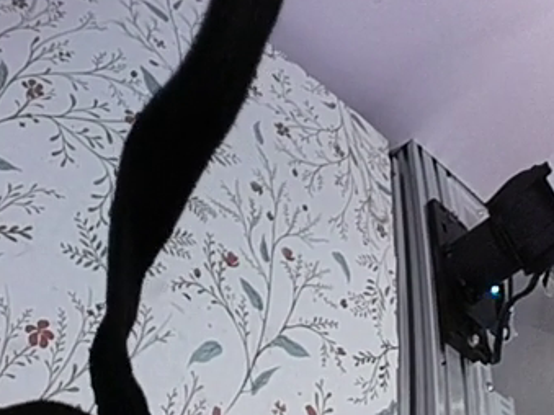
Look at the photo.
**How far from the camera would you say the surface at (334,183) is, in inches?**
19.7 inches.

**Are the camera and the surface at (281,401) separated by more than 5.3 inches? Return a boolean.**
True

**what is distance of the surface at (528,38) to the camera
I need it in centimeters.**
61.2 centimeters.

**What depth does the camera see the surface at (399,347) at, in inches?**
16.5 inches.

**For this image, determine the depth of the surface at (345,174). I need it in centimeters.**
52.6 centimeters.

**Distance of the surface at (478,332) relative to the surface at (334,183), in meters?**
0.196 meters.

